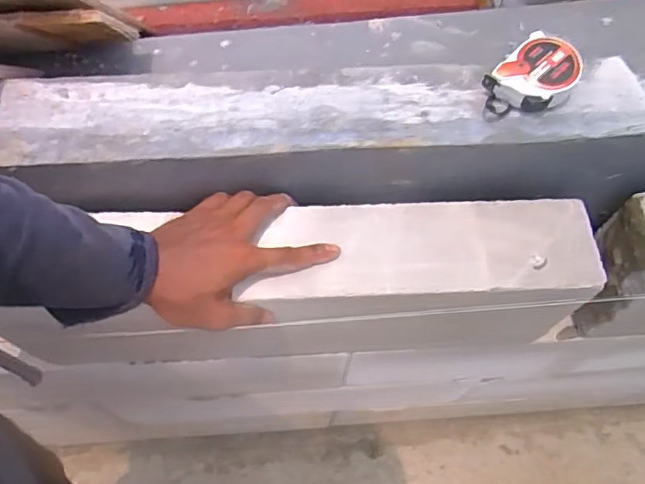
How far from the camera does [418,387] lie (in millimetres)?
913

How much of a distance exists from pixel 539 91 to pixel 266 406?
0.687m

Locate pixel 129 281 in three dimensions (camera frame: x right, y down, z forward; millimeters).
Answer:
(-155, 31, 447)

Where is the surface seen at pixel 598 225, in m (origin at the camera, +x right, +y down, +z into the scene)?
(0.332, -0.020, 0.669)

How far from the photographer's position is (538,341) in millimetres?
719

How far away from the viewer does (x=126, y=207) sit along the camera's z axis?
21.55 inches

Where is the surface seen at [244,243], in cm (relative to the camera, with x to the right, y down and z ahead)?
(-7.0, 0.1, 49.7)

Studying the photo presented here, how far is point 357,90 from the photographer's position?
0.546m

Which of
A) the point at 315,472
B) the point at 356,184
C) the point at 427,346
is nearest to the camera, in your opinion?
the point at 356,184

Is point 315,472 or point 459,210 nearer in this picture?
point 459,210

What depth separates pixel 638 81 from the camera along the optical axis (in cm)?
56.6

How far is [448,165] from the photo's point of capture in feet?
1.792

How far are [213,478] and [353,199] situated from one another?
885 mm

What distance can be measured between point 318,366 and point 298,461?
579 mm

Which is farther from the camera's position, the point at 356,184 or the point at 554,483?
the point at 554,483

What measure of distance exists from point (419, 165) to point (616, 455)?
1.092 meters

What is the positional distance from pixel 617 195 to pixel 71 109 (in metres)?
0.582

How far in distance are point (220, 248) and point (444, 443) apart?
0.968m

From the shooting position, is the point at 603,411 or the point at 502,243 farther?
the point at 603,411

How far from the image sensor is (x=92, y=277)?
0.439 meters

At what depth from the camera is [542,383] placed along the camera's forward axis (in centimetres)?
94.7

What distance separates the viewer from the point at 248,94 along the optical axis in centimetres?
54.2

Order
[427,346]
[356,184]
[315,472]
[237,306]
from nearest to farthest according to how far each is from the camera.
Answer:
1. [237,306]
2. [356,184]
3. [427,346]
4. [315,472]
